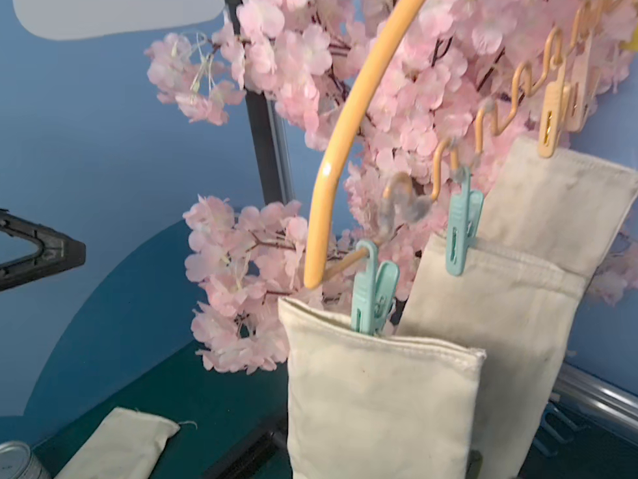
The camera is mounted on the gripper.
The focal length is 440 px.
Taking the point at (508,133) as the reference, how far behind it is the point at (69,107) in depth, in centimetres? No need to be exact. Number only.
29
Which lies at the greater depth: the point at (445,127) or the point at (214,2)?
point at (214,2)
Is the point at (252,241) less than 20 cm away from where the picture was taken?
nope
